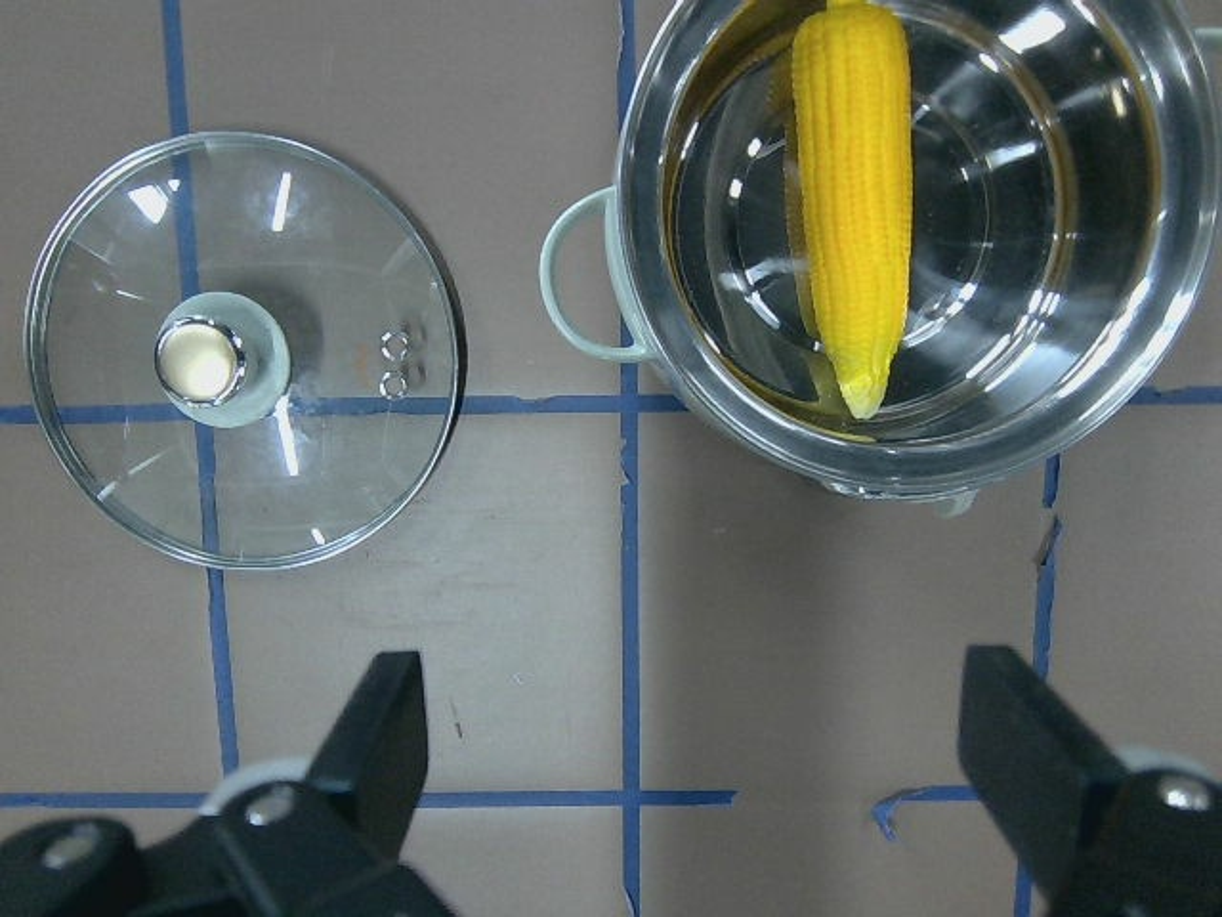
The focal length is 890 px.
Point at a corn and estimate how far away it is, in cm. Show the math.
Location: (854, 191)
Edges: (801, 212), (912, 206)
Span in pixels = √((912 − 801)² + (212 − 206)²) = 111 px
True span ≈ 4.9 cm
Distance from the camera = focal length × true span / span in pixels = 890 × 4.9 / 111 = 39.3 cm
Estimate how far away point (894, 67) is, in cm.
38.8
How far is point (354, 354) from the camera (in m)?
0.495
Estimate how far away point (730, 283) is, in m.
0.458
